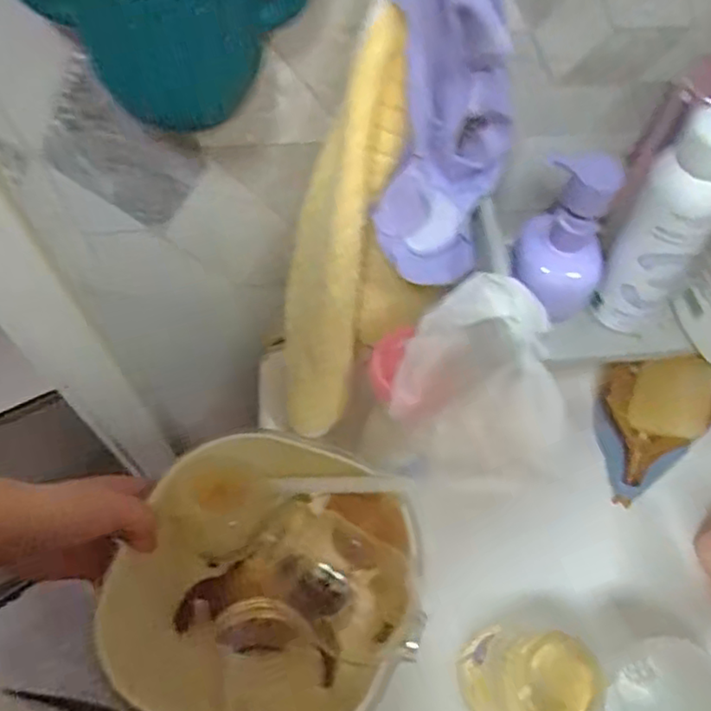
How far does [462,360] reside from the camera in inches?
16.15

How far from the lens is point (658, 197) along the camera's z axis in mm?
358

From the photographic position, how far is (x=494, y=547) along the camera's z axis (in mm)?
629

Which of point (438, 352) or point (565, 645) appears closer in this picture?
point (438, 352)

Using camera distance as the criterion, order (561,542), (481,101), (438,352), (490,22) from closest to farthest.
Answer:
1. (490,22)
2. (481,101)
3. (438,352)
4. (561,542)

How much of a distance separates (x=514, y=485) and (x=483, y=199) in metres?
0.336

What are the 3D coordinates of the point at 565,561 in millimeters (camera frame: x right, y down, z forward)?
(201, 196, 604)

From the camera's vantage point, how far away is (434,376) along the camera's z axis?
0.423 metres

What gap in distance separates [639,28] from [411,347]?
0.769 ft

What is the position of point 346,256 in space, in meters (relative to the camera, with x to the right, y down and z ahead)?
(-0.005, -0.063, 0.408)

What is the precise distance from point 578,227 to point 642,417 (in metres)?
0.248

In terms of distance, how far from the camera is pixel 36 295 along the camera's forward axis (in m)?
0.532

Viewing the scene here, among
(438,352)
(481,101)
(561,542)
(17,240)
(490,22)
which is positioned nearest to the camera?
(490,22)

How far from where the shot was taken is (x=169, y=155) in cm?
41.3

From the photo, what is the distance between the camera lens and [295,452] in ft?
1.592

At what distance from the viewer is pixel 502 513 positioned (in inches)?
24.87

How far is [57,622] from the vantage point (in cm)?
43.8

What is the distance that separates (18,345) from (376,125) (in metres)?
0.386

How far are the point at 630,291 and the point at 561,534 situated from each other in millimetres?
285

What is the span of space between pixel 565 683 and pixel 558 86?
43.4 centimetres

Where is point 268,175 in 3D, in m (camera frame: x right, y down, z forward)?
(-0.059, -0.125, 0.444)

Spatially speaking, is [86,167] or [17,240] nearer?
[86,167]
